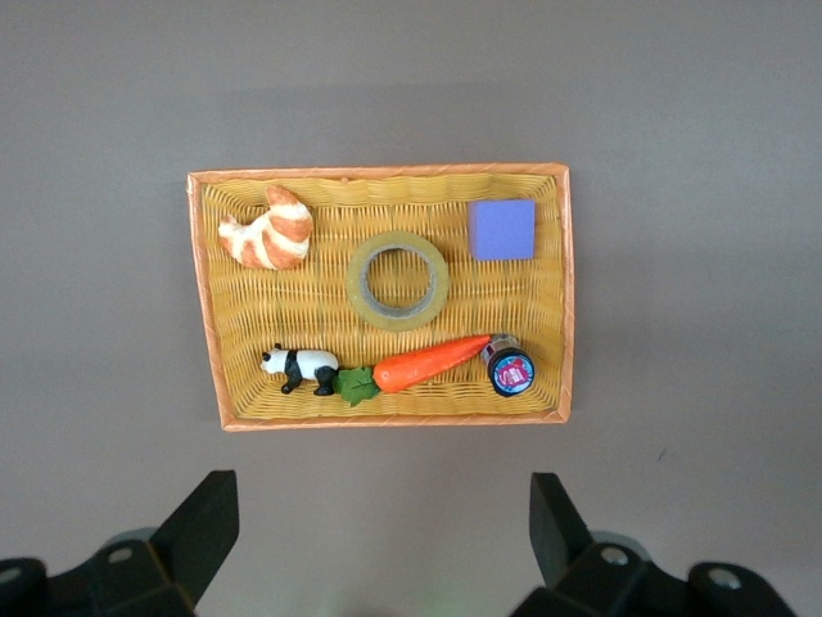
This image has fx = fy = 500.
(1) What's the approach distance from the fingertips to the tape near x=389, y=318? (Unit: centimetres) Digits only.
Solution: 39.6
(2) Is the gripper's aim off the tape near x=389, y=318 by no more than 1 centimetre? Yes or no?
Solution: No.
